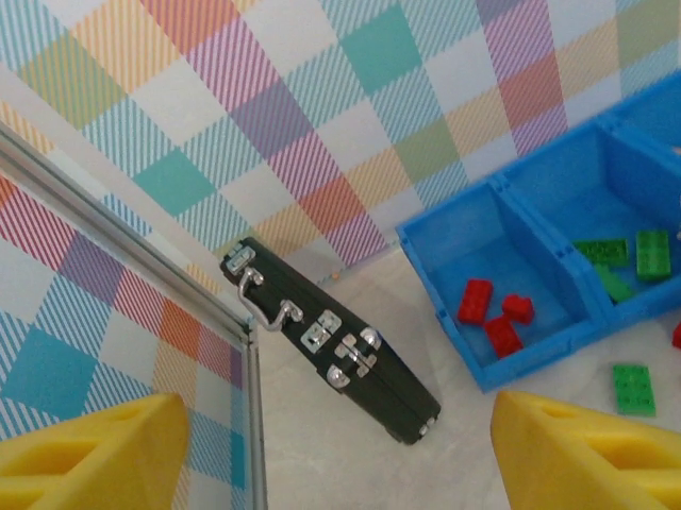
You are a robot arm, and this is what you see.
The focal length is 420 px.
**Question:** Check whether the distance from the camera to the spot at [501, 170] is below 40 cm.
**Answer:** no

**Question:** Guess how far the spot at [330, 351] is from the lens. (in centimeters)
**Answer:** Its depth is about 39 cm.

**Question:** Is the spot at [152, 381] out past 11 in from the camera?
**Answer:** yes

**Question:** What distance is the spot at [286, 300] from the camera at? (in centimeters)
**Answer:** Estimated at 46 cm.

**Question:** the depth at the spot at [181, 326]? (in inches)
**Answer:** Close to 28 in.

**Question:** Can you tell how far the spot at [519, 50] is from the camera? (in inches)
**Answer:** The camera is 23 in from the spot at [519, 50].

